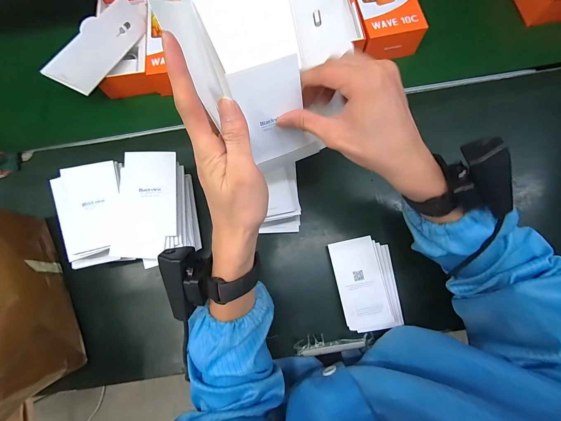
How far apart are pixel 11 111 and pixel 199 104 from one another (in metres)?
0.657

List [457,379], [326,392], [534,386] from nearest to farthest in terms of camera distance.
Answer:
[534,386]
[457,379]
[326,392]

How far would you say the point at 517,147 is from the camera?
1.524 feet

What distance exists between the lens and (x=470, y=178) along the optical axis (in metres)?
0.240

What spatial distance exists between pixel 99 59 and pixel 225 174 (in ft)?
1.302

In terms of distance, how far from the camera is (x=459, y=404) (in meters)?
0.239

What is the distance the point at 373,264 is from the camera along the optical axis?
41.1 cm

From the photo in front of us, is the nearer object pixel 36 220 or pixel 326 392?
pixel 326 392

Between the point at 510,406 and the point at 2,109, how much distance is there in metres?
0.922

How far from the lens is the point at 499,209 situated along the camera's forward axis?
0.823 ft

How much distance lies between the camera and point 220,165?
0.220 m

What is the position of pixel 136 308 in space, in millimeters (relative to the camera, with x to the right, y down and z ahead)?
(-223, 152, 424)

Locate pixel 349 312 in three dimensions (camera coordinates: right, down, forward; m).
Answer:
(0.100, 0.148, 0.400)

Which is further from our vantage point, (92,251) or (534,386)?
(92,251)

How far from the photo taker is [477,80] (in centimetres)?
48.1

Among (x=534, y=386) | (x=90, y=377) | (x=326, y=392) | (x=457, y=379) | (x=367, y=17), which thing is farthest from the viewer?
(x=367, y=17)

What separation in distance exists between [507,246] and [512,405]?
5.81 inches

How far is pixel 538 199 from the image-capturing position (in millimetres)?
445

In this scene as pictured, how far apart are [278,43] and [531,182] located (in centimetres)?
46.6

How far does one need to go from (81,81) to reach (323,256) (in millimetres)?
467

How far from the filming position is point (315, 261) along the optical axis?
434mm

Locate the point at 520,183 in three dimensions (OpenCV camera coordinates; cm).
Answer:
(39.1, -4.4, 44.7)

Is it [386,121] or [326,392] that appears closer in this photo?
[386,121]
